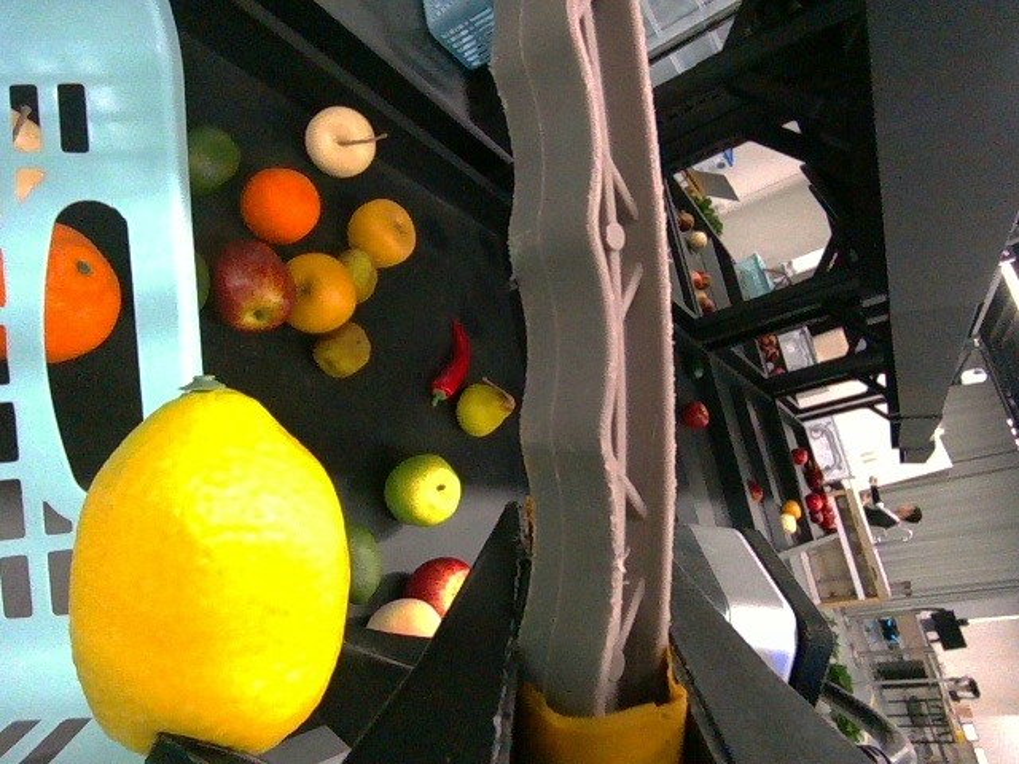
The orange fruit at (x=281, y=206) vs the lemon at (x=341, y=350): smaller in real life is the lemon.
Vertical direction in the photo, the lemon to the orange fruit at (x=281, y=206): up.
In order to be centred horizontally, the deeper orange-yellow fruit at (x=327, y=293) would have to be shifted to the right.
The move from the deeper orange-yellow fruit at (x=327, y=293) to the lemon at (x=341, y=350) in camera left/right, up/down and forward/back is 6 millimetres right, 55 millimetres down and 34 millimetres forward.
